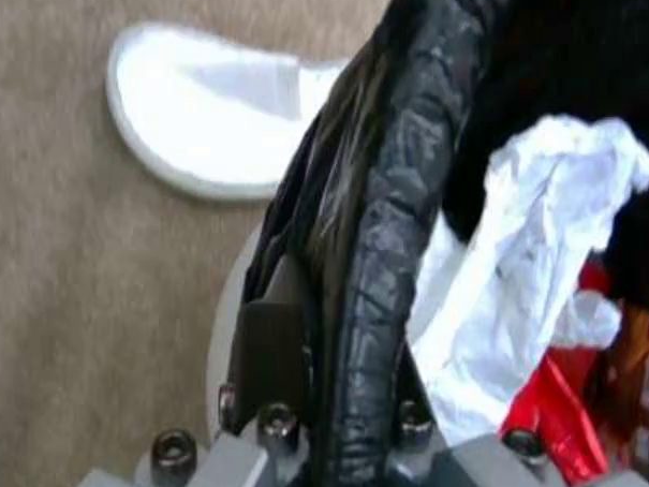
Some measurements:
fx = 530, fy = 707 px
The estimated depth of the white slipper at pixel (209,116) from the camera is 15.1 inches.
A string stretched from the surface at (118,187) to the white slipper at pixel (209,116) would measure 3.0 inches.
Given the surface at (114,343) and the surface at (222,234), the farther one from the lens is the surface at (222,234).
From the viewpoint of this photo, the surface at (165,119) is 14.4 inches away.
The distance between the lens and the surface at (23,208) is 12.8 inches.
